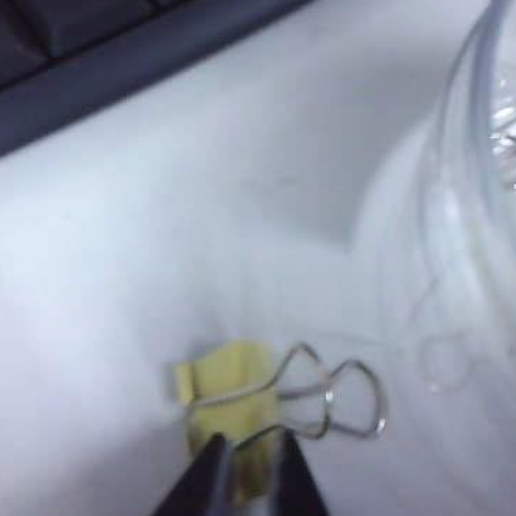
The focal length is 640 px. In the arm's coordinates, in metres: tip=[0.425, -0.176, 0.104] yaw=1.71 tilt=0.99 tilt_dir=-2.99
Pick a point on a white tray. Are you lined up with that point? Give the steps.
White tray: pixel (68, 320)
Where the gripper would land if lowered straight down: (266, 463)
Offset right in the image ≈ -0.039 m
Offset up in the image ≈ 0.025 m
Image right, in the arm's axes = (cos(yaw), sin(yaw)) = (cos(1.71), sin(1.71)) = (-0.139, 0.990)
Image up, in the arm's axes = (-sin(yaw), cos(yaw)) = (-0.990, -0.139)
Move = offset right × image right + offset up × image up = -0.039 × (-0.139, 0.990) + 0.025 × (-0.990, -0.139) = (-0.019, -0.042) m
New position = tip + move = (0.425, -0.176) + (-0.019, -0.042) = (0.406, -0.218) m
Distance to move = √((-0.019)² + (-0.042)²) = 0.046 m
Lined up (within 0.02 m)? 0.046 ≥ 0.02, so no
